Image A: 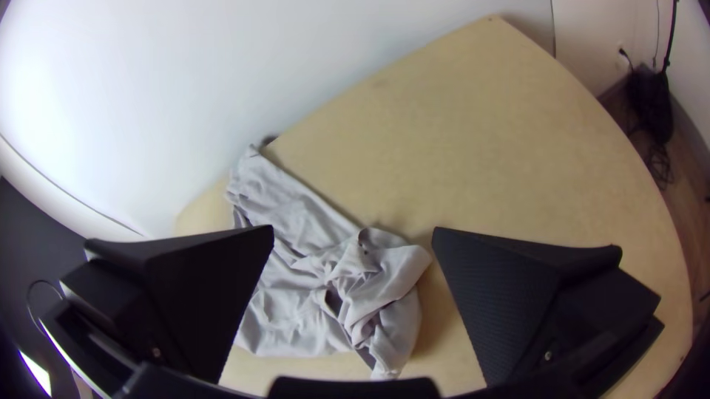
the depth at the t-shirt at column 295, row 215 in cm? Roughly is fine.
44 centimetres
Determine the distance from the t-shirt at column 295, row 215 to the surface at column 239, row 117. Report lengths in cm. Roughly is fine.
32 centimetres
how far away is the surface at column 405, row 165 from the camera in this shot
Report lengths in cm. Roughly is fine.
38 centimetres
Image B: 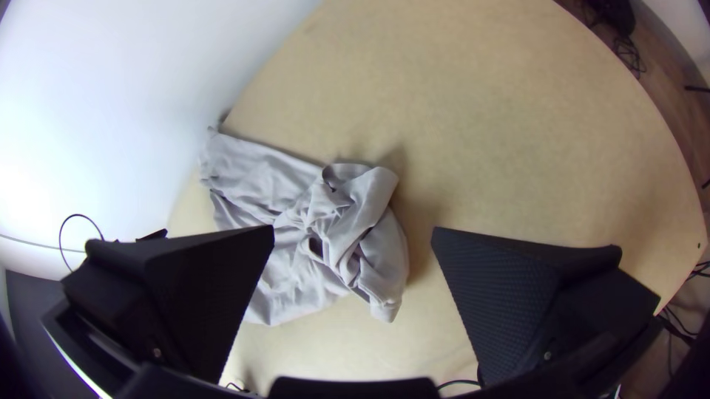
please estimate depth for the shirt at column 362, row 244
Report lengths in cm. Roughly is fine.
26 centimetres
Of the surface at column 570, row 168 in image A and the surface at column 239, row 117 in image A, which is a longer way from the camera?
the surface at column 239, row 117 in image A
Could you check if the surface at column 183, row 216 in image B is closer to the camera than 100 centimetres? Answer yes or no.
yes
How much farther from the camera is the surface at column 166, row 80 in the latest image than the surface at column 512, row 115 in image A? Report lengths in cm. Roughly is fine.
12 centimetres
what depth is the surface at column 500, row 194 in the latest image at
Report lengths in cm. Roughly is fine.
24 centimetres
